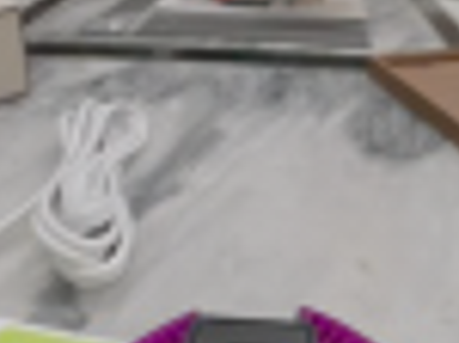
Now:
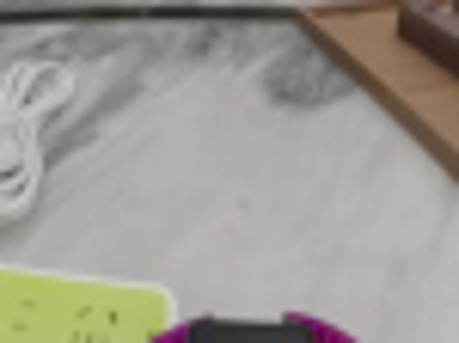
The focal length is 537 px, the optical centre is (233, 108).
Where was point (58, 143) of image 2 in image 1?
[138, 194]
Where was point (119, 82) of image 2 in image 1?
[193, 128]
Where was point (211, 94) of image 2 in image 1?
[298, 145]
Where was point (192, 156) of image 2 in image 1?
[295, 212]
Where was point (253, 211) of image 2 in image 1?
[376, 272]
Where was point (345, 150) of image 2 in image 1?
[452, 206]
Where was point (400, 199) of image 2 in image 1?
out of view
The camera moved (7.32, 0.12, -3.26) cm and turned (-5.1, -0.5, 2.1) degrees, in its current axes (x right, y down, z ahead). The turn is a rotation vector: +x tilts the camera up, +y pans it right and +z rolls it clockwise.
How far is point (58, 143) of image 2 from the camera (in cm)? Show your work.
In image 1: (138, 194)
Lens distortion: too large to triangulate
Depth by eye: about 39.0 cm
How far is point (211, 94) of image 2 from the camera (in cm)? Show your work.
In image 1: (298, 145)
Lens distortion: small
With the camera's turn undone = (298, 145) rotated by (5.1, 0.5, -2.1) degrees = (303, 95)
Parallax in x = 303 - 211 = 92 px
Pixels from centre = 303 - 233 = 70 px
Depth = (focal length * move right - pixels from centre * move ahead) / parallax = (537 * 7.32 - 70 * (-3.26)) / 92 = (3930.84 - (-228.2)) / 92 = 4159.04 / 92 = 45.2 cm
